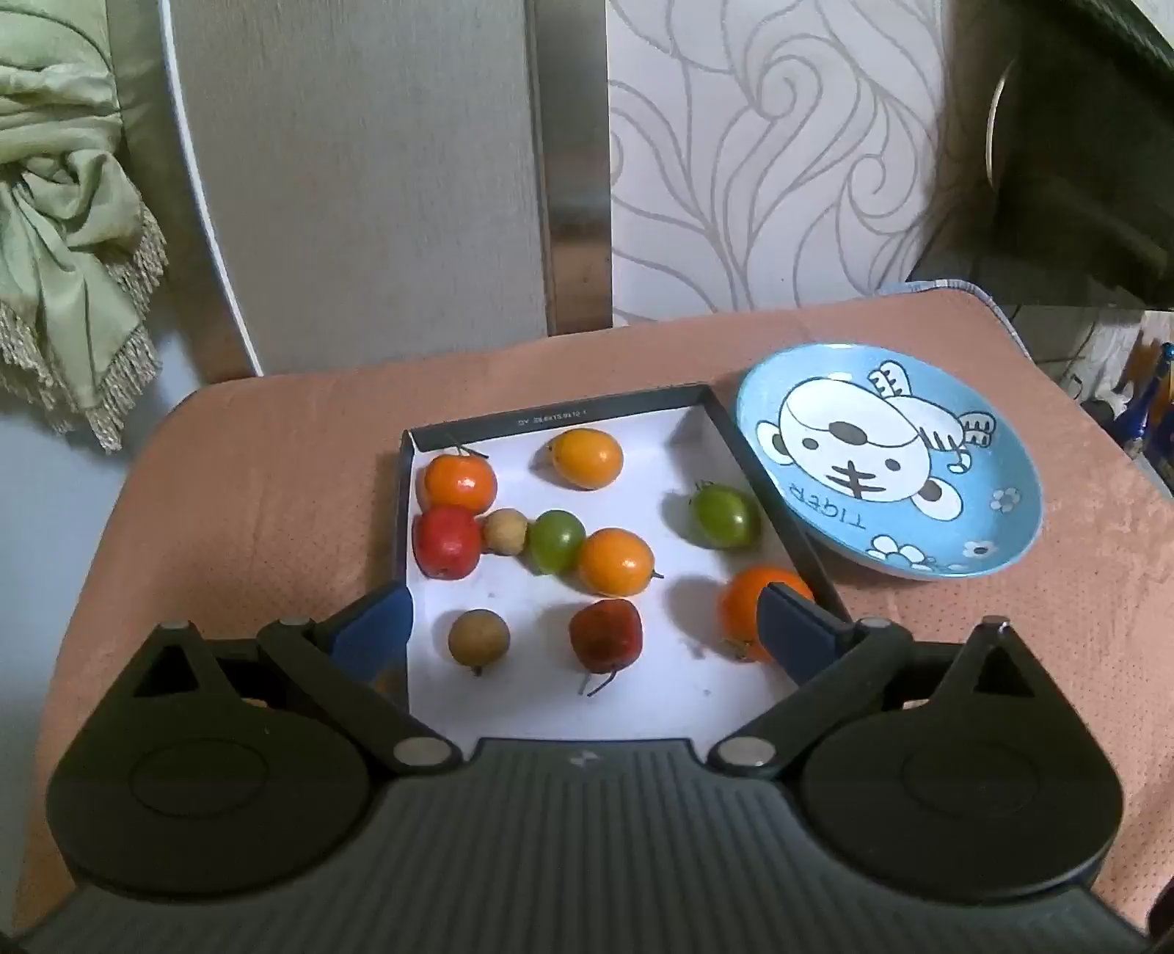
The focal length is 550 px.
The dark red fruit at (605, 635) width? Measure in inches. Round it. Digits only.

1

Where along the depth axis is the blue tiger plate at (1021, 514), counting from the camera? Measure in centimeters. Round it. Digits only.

24

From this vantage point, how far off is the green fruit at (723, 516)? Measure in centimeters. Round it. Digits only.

25

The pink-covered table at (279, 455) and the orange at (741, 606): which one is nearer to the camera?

orange

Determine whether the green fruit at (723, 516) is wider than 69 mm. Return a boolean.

False

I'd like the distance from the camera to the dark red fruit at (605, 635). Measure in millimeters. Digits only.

202

